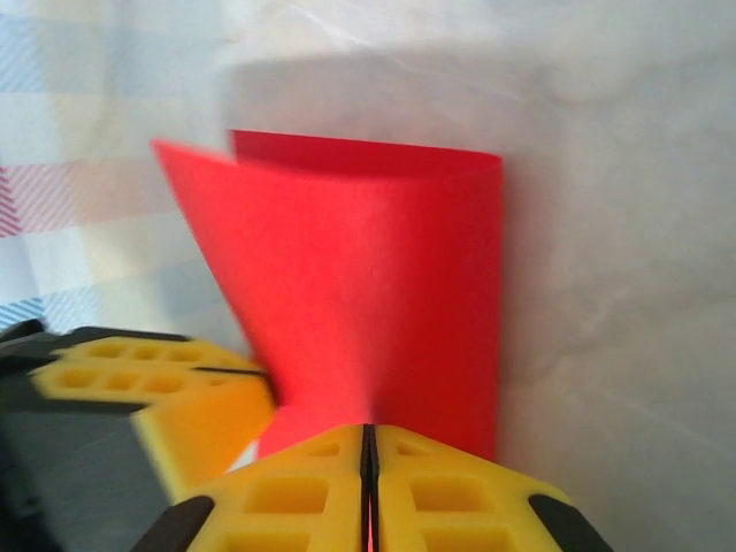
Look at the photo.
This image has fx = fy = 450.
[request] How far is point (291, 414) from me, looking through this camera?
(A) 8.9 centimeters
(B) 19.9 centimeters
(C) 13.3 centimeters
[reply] (C)
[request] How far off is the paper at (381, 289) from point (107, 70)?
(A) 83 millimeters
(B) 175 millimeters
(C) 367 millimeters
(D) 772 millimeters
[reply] (B)
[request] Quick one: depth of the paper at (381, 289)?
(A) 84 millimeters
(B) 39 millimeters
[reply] (A)
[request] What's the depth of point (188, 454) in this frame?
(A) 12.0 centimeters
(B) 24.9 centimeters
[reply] (A)
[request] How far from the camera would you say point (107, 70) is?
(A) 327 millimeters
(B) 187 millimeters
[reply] (B)
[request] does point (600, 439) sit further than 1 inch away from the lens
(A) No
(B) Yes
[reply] (B)
